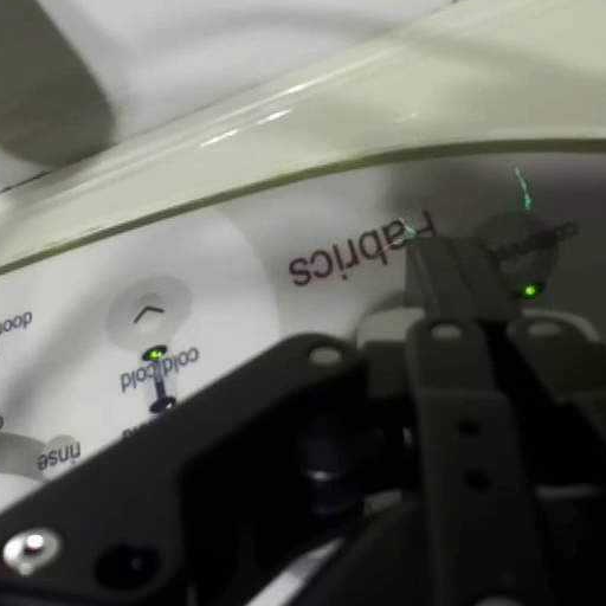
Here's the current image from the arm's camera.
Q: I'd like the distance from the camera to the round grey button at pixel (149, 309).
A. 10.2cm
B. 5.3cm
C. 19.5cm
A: C. 19.5cm
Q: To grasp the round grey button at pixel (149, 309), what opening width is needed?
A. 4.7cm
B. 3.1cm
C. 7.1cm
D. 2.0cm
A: D. 2.0cm
